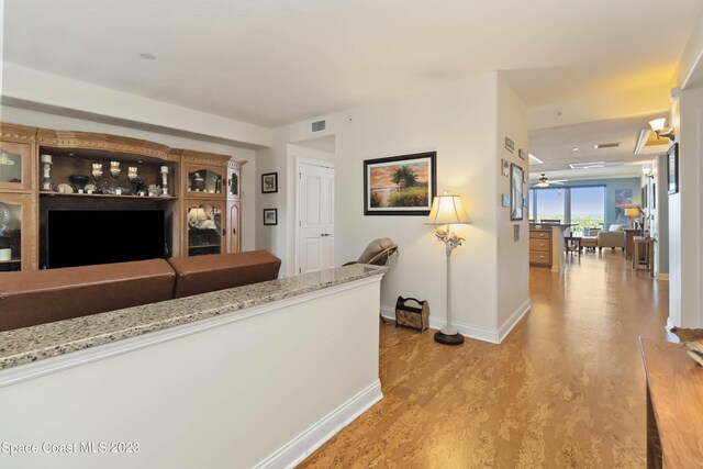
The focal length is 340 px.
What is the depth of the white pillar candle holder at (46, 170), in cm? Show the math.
Edge pixels: (46, 154), (47, 190)
Actual size: about 37.3 cm
Apparent size = sqrt((47 - 46)^2 + (190 - 154)^2) = 36 px
Depth = focal length * actual size / apparent size = 340 * 37.3 / 36 = 352.3 cm
